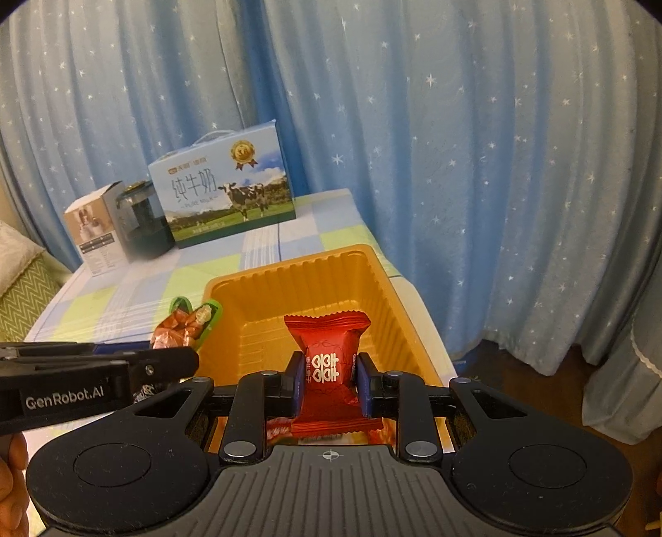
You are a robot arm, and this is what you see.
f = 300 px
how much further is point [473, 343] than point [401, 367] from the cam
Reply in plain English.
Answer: 0.856 m, approximately.
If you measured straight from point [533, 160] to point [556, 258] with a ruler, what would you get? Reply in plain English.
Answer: Straight line: 0.310 m.
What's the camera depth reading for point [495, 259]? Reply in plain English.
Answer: It's about 0.906 m away.
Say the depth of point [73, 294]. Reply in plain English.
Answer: Around 0.570 m.
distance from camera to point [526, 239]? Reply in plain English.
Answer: Looks like 0.827 m.
